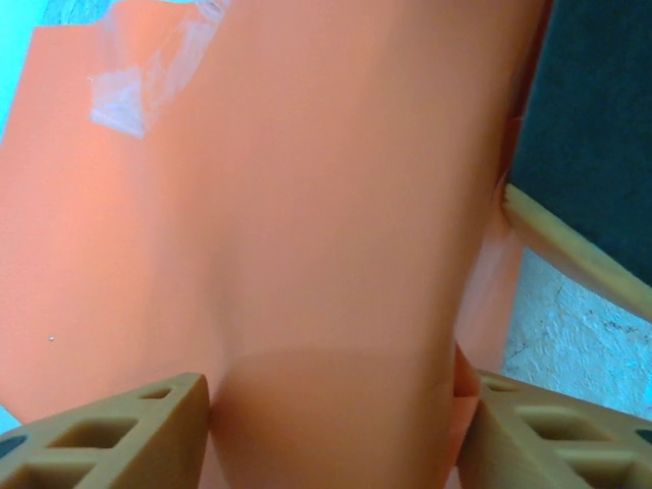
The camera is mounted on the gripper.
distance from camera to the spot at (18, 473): 57 mm
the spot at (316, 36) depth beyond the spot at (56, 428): 20 mm
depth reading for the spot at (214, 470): 84 mm
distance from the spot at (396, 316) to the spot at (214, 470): 53 mm
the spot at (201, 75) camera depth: 108 mm
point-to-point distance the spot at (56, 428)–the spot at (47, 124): 118 mm
